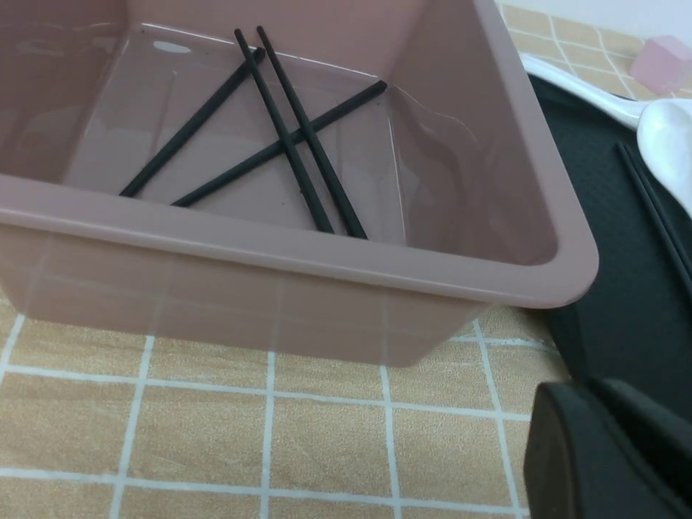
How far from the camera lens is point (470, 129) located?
0.314m

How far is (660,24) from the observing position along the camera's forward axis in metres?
0.633

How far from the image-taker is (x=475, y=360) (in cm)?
29.0

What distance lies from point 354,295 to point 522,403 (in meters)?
0.109

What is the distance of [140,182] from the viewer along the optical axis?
311mm

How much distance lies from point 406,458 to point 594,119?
1.088 feet

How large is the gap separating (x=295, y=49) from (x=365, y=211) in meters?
0.151

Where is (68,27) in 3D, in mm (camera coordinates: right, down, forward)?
(-130, -109, 304)

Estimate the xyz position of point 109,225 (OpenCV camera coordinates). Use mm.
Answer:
(-62, -9, 170)

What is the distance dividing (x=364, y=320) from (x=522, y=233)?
6.7 centimetres

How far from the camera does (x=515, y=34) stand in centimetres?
56.5

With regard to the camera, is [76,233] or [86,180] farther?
[86,180]

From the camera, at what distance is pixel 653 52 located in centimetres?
55.7

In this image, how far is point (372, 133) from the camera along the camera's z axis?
401 mm

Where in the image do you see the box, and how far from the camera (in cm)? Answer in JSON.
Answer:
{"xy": [225, 246], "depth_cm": 17.6}

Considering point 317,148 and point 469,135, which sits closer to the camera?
point 469,135

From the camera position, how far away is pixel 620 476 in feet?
0.294

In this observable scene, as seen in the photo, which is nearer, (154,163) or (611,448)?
(611,448)
